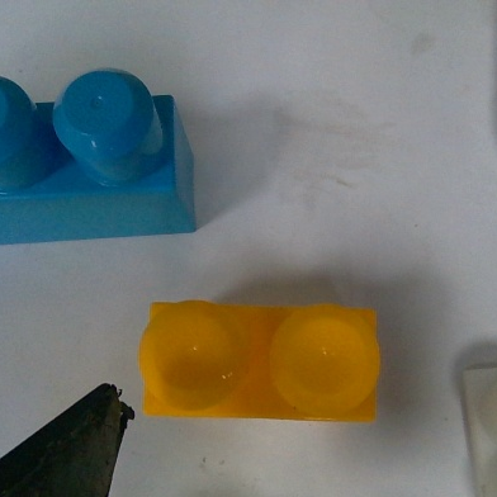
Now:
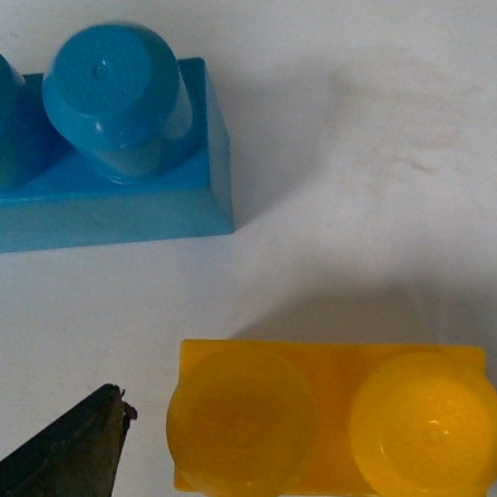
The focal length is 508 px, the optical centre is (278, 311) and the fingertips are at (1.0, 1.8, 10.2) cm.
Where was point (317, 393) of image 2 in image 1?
[250, 337]
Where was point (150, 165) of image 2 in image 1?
[130, 173]
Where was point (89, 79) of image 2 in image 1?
[88, 108]
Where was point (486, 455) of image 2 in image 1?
[362, 371]
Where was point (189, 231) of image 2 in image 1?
[160, 228]
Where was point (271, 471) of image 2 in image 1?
[211, 384]
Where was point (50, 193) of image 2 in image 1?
[51, 192]
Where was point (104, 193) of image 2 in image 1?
[94, 193]
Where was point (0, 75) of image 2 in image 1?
[21, 103]
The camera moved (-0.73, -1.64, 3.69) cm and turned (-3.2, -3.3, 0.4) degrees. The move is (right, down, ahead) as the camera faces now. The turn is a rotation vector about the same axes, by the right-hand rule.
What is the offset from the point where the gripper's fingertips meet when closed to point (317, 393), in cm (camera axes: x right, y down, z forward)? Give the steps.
Same point in image 1: (250, 337)
Lens distortion: small
Corrected for the turn = (250, 337) rotated by (3.2, 3.3, -0.4) degrees = (279, 309)
Shift in y = 309 - 393 = -84 px
Pixels from centre = 309 - 311 = -2 px
Depth = (focal length × move down - pixels from centre × move ahead) / shift = (508 × (-1.64) - (-2) × 3.69) / (-84) = (-833.12 - (-7.38)) / (-84) = -825.74 / (-84) = 9.8 cm
Right of the camera = (x - centre x) × depth / focal length = (317 - 278) × 9.8 / 508 = 0.8 cm
Down from the camera = (y - centre y) × depth / focal length = (393 - 311) × 9.8 / 508 = 1.6 cm
Offset = (right, down, depth) - fingertips = (0.8, 1.6, 9.8) - (1.0, 1.8, 10.2) = (-0.2, -0.2, -0.4) cm
Would the fingertips close on that exact spot? yes
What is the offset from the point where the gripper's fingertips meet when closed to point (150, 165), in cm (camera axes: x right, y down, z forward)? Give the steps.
Same point in image 1: (130, 173)
Lens distortion: small
Corrected for the turn = (130, 173) rotated by (3.2, 3.3, -0.4) degrees = (158, 145)
Shift in y = 145 - 165 = -20 px
Pixels from centre = 145 - 311 = -166 px
Depth = (focal length × move down - pixels from centre × move ahead) / shift = (508 × (-1.64) - (-166) × 3.69) / (-20) = (-833.12 - (-612.54)) / (-20) = -220.58 / (-20) = 11.0 cm
Right of the camera = (x - centre x) × depth / focal length = (150 - 278) × 11.0 / 508 = -2.8 cm
Down from the camera = (y - centre y) × depth / focal length = (165 - 311) × 11.0 / 508 = -3.2 cm
Offset = (right, down, depth) - fingertips = (-2.8, -3.2, 11.0) - (1.0, 1.8, 10.2) = (-3.8, -5.0, 0.8) cm
Would the fingertips close on that exact spot? no
